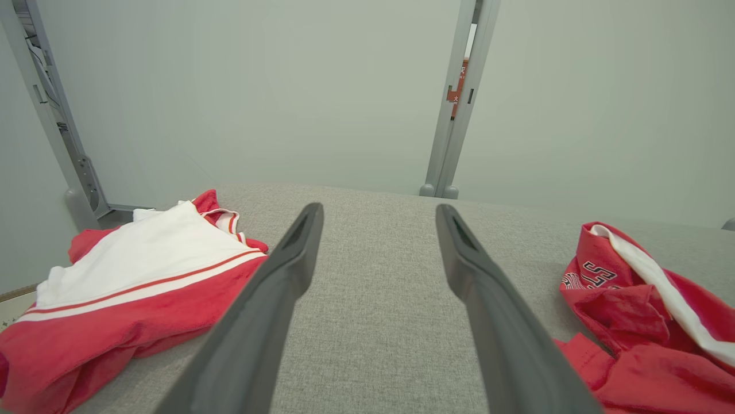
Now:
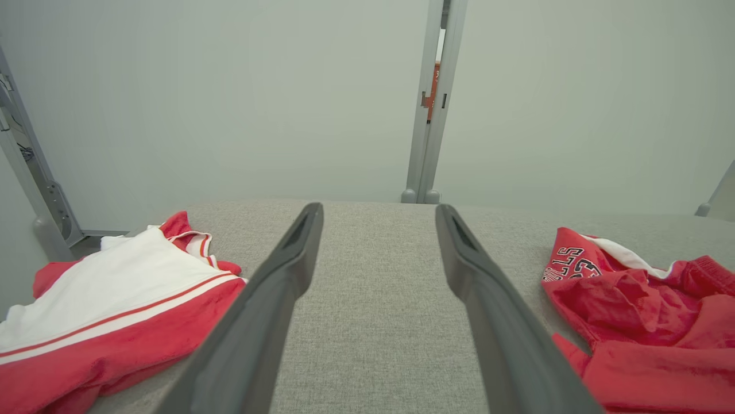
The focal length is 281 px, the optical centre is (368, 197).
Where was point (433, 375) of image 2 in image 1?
[454, 363]
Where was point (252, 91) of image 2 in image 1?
[279, 77]
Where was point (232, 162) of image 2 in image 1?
[255, 146]
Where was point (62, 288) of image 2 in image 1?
[100, 253]
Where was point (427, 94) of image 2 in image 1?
[453, 89]
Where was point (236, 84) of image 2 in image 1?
[263, 69]
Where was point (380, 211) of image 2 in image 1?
[402, 202]
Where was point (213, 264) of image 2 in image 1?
[242, 241]
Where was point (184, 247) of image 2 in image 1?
[214, 223]
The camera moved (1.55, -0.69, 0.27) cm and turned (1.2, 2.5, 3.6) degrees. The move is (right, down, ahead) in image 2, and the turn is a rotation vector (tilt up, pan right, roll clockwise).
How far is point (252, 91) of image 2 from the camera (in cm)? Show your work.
In image 1: (279, 77)
Lens distortion: small
Without the rotation = (279, 77) rotated by (-1.2, -2.5, -3.6) degrees = (259, 88)
Parallax in x = 259 - 252 = 7 px, too small to triangulate
Estimated depth ≈ 64.9 cm
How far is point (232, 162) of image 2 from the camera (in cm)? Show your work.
In image 1: (255, 146)
Lens distortion: small
Without the rotation = (255, 146) rotated by (-1.2, -2.5, -3.6) degrees = (238, 159)
Parallax in x = 238 - 232 = 6 px, too small to triangulate
Estimated depth ≈ 72.4 cm
